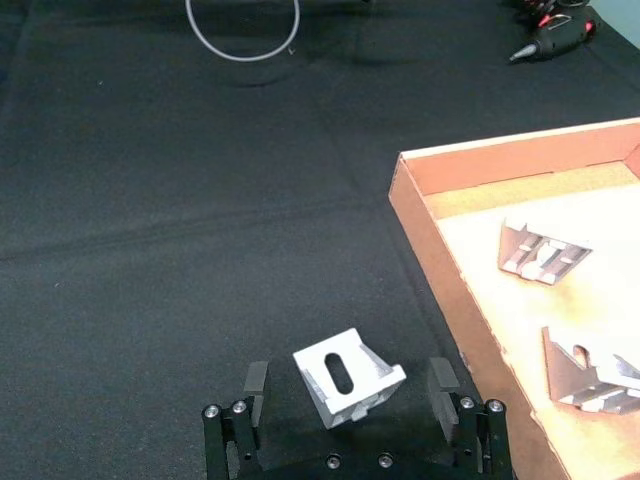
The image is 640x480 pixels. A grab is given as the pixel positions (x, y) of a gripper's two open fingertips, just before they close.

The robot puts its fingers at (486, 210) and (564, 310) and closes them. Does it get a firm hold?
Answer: Yes

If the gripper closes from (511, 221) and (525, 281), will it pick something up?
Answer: Yes

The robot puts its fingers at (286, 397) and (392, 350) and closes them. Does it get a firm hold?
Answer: Yes

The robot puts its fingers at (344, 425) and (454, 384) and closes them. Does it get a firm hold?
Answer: No

